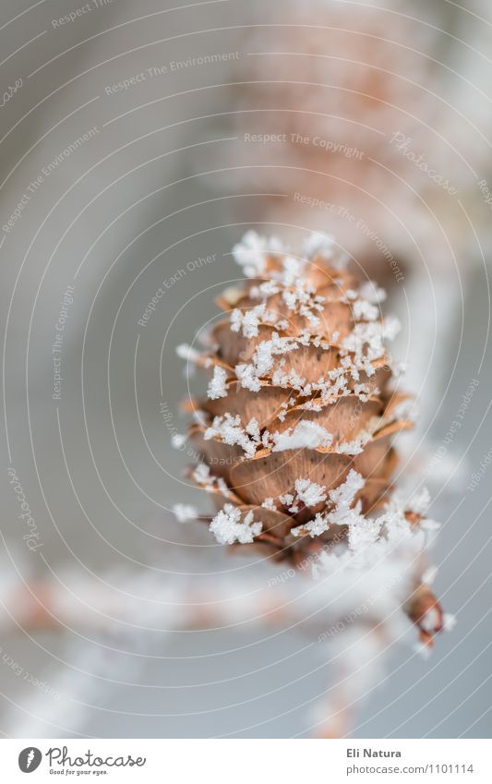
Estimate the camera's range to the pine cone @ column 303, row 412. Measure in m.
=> 0.073 m
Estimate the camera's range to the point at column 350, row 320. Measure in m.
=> 0.077 m
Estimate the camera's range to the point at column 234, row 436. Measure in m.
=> 0.074 m
